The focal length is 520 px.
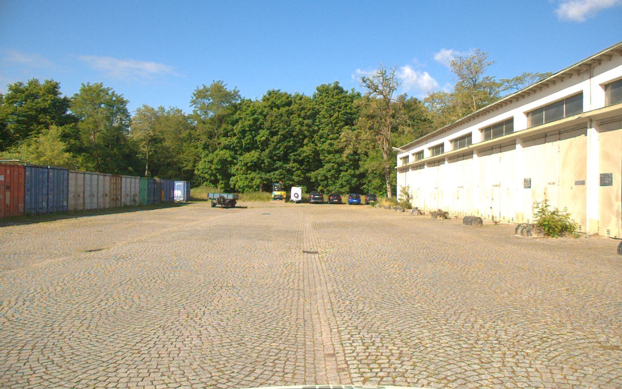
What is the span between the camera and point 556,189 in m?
20.5

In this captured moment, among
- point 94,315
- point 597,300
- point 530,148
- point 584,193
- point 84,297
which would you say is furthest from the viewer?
point 530,148

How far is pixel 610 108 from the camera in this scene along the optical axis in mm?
16161

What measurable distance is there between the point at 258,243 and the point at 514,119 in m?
14.2

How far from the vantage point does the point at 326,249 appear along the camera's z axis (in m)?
15.2

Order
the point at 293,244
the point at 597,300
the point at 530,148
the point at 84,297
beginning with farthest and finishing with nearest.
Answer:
the point at 530,148, the point at 293,244, the point at 84,297, the point at 597,300

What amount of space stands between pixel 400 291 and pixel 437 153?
3170cm

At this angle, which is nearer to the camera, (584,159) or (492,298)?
(492,298)

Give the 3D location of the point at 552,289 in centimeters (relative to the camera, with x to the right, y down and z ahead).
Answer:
(362, 143, 800)

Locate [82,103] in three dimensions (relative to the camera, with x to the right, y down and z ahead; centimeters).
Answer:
(-3279, -1178, 7354)

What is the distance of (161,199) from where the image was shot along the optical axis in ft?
177

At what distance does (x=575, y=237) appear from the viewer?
16881 mm

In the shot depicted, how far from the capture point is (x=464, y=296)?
7.69 m

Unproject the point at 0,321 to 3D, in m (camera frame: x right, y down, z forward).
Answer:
(-3.78, 1.49, 6.26)

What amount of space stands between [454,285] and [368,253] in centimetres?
513

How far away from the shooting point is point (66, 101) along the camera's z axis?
208 ft

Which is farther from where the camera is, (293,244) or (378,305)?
(293,244)

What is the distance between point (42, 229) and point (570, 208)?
66.4 ft

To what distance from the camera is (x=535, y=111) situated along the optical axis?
22.6 m

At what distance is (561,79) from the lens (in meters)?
19.6

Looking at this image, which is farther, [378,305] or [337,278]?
[337,278]

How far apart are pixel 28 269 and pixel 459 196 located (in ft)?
88.2

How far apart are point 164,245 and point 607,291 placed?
38.6ft
